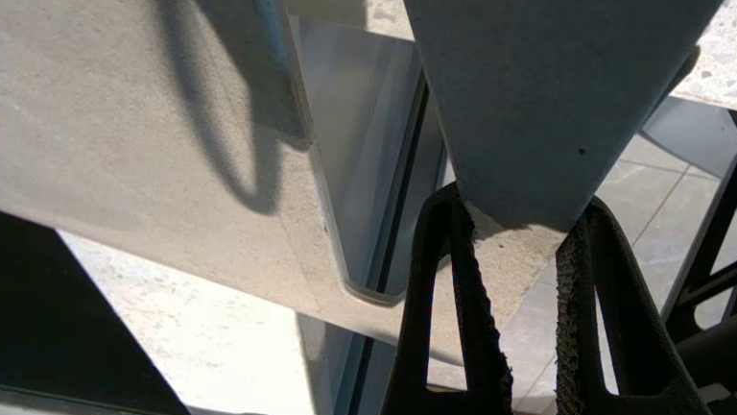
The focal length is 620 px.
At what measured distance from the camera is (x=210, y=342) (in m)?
0.359

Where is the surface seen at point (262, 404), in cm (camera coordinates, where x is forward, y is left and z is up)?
(44.1, 7.2, -13.8)

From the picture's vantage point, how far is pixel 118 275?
0.311 metres

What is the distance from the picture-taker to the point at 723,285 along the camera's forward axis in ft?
1.524

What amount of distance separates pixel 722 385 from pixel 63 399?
1.856 feet

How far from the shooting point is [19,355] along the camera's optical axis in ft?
2.137

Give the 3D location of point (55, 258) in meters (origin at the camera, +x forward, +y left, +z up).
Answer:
(0.730, 0.340, -0.057)

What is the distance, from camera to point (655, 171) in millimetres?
1260

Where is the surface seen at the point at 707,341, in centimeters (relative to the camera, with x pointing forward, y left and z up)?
(41.0, -24.5, -9.7)

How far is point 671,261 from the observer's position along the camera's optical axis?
1410mm

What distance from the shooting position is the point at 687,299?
0.490m

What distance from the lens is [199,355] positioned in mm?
380

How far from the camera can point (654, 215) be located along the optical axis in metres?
1.332
